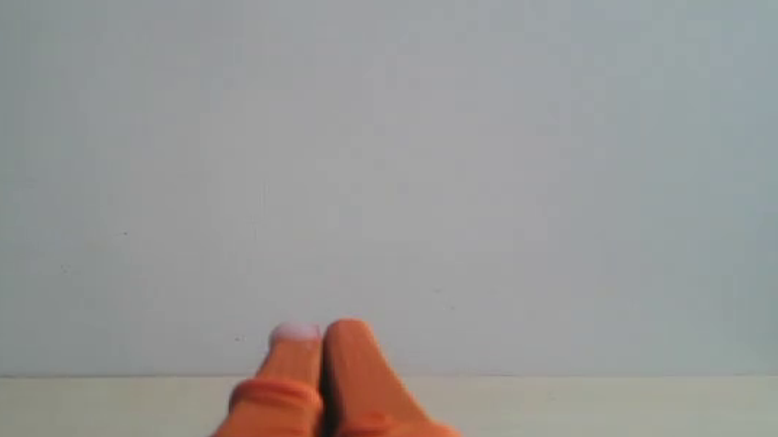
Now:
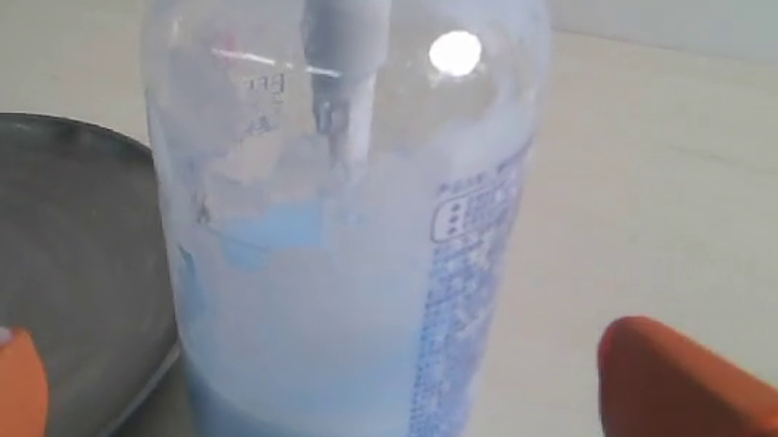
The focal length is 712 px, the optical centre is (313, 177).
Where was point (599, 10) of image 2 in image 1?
[242, 356]
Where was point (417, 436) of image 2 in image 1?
out of view
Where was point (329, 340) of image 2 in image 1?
out of view
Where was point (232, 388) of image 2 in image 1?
out of view
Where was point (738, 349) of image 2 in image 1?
out of view
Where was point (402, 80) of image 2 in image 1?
out of view
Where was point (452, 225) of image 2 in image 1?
out of view
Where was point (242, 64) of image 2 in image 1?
out of view
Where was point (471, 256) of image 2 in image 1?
out of view
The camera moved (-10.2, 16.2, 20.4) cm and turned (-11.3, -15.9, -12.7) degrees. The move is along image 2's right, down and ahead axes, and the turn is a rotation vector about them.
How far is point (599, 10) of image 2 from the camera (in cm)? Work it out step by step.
Same point in image 1: (242, 356)
Lens distortion: small
Without the rotation = (242, 356) rotated by (11.3, 15.9, 12.7) degrees = (418, 215)
Disparity in y = 215 − 10 = 205 px
Pixels from centre = 215 − 177 = 38 px
Depth = (focal length × move down − pixels from centre × move ahead) / disparity = (712 × 16.2 − 38 × 20.4) / 205 = (11534.4 − 775.2) / 205 = 10759.2 / 205 = 52.5 cm
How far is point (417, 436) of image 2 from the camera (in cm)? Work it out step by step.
Same point in image 1: out of view, so can't triangulate
Depth by eye ≈ 17.6 cm
